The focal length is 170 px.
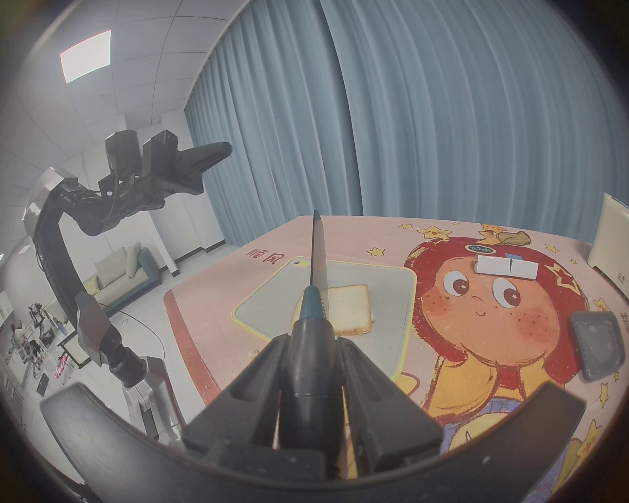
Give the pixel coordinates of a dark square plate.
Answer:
[596,344]

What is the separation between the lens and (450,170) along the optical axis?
63.5 cm

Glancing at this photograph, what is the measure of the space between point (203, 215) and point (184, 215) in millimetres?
389

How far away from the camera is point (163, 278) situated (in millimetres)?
2415

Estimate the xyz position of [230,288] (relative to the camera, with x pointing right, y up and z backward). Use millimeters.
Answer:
(-175, -79, -329)

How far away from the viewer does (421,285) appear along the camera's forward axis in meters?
0.23

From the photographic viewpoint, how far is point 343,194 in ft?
3.60

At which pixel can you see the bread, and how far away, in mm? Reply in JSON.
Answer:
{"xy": [348, 308], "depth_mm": 207}

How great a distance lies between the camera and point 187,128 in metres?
2.32

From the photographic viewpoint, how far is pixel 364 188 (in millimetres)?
950

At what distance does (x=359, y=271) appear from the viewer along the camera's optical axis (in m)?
0.29

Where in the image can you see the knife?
[318,261]

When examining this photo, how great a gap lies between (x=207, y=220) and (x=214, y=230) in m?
0.26

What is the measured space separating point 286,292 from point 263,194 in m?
1.63

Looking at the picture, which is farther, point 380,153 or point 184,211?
point 184,211

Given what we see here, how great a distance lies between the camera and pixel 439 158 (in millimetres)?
640

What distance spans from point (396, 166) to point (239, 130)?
1.60 metres

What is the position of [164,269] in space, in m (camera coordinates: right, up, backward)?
(-2.876, -0.354, -2.626)

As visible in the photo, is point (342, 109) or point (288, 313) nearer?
point (288, 313)

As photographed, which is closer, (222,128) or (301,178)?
(301,178)
